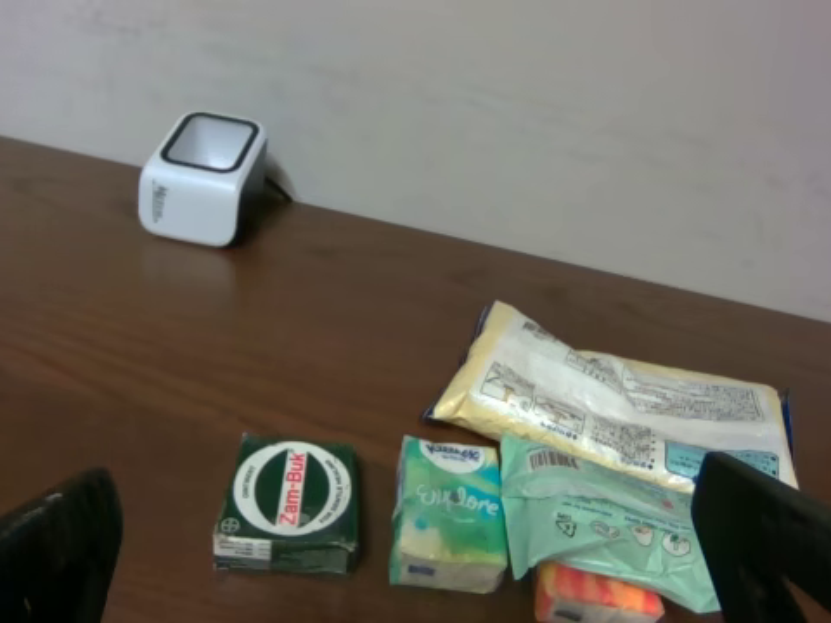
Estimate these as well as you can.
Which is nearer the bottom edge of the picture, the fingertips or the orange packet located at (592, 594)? the orange packet located at (592, 594)
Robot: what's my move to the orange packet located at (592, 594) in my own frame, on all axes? right by 83 millimeters, down by 137 millimeters, forward by 94 millimeters
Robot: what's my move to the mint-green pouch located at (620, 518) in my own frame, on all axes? right by 98 millimeters, down by 114 millimeters, forward by 114 millimeters
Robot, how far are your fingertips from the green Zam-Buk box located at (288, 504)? approximately 177 millimeters
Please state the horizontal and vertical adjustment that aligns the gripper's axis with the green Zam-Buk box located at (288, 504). left by 50 millimeters, down by 116 millimeters
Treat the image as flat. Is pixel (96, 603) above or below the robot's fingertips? below
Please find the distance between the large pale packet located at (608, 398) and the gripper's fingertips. approximately 288 millimeters
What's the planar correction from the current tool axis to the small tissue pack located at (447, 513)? right by 23 millimeters, down by 124 millimeters
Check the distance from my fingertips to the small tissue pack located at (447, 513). approximately 179 millimeters
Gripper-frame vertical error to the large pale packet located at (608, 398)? down by 125 millimeters
